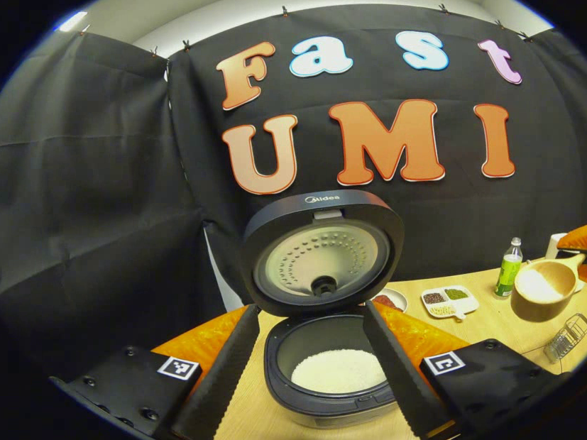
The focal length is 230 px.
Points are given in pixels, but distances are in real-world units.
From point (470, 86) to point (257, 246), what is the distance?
0.868m

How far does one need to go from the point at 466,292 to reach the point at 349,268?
50.3cm

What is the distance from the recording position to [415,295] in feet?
1.989

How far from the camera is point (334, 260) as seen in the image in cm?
33.0

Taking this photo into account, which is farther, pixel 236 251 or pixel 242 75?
pixel 236 251

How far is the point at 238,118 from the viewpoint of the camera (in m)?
0.800

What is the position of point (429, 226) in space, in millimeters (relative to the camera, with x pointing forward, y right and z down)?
(640, 440, 28)

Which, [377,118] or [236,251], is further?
[236,251]

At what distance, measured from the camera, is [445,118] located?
53.8 cm

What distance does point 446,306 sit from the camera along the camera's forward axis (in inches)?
19.40

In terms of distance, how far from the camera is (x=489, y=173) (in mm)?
511

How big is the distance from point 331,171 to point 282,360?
630 mm

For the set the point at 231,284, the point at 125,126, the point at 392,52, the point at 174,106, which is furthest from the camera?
the point at 231,284

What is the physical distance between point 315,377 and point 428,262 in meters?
0.566

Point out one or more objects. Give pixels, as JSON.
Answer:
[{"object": "wire chopstick holder", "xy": [567, 336]}, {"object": "wooden spoon", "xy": [544, 283]}, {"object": "rice cooker", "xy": [337, 386]}, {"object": "green bottle", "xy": [510, 266]}, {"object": "small plate", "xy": [390, 301]}]

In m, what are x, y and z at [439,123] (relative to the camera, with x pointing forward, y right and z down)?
(0.552, 0.464, -0.347)

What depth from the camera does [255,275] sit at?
31.5 centimetres

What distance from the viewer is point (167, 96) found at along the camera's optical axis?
2.795 ft
